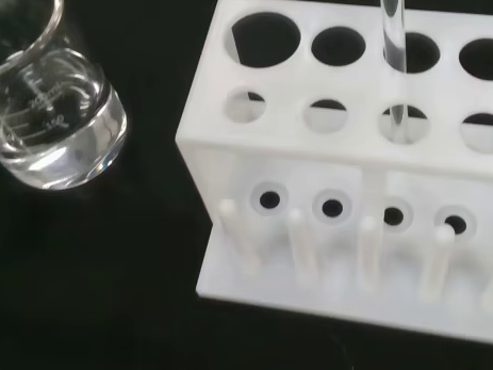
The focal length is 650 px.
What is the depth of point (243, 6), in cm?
26.8
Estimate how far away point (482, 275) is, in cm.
28.4
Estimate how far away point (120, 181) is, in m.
0.33
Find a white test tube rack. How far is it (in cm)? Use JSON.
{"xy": [331, 209], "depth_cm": 31.0}
